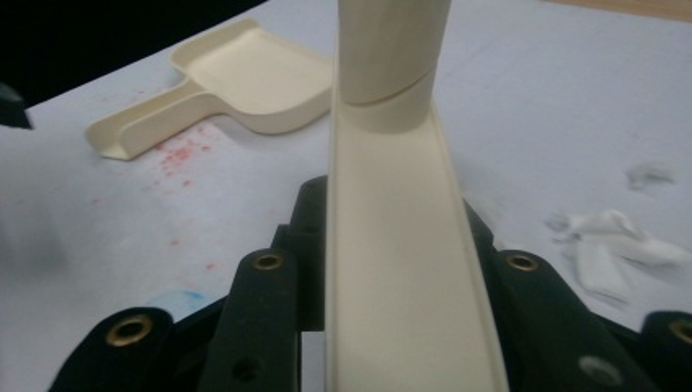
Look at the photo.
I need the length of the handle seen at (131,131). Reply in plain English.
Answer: 8.5 centimetres.
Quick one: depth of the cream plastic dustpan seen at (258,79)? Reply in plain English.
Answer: 29.1 centimetres from the camera.
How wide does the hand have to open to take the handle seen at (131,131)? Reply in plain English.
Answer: Looks like 3.0 centimetres.
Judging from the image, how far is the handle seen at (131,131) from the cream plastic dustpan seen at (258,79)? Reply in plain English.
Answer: 10.6 centimetres or so.
